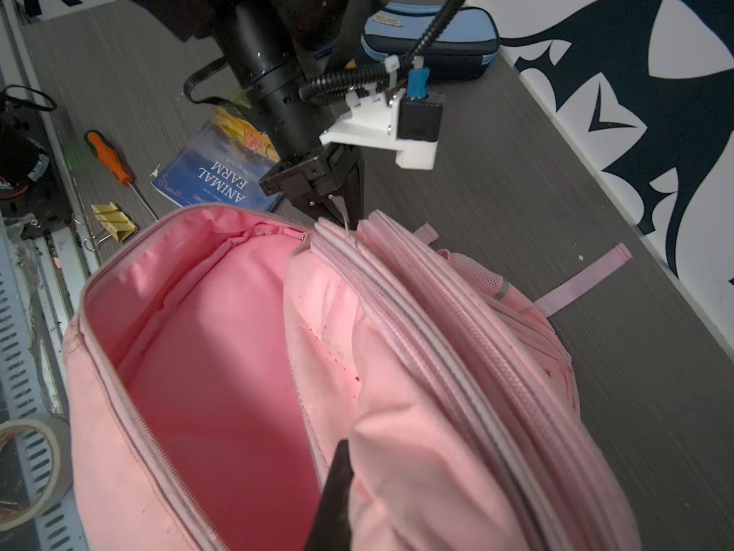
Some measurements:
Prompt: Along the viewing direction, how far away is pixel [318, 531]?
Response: 2.4 inches

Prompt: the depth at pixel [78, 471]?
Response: 6.7 inches

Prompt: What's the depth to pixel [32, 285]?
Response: 14.7 inches

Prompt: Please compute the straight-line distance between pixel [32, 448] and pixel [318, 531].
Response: 18.1 inches

